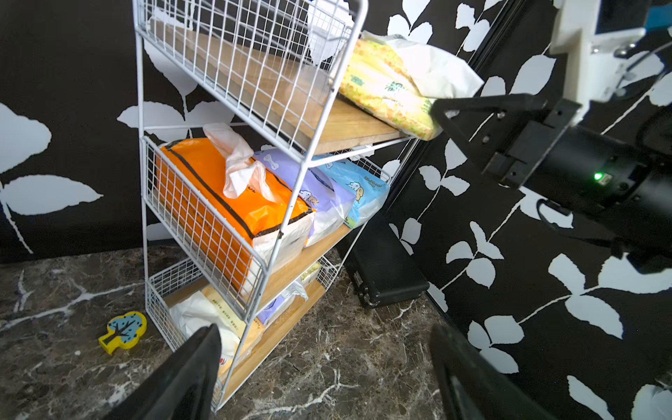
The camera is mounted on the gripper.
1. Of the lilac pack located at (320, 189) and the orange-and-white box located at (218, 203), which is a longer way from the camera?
the lilac pack
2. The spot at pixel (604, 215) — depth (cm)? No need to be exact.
approximately 18 cm
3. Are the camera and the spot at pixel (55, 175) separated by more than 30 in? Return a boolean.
false
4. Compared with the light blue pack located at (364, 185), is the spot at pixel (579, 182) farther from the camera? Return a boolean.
false
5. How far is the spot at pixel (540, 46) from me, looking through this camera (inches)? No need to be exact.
approximately 23 in
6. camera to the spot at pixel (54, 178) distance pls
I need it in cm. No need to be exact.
approximately 37 cm
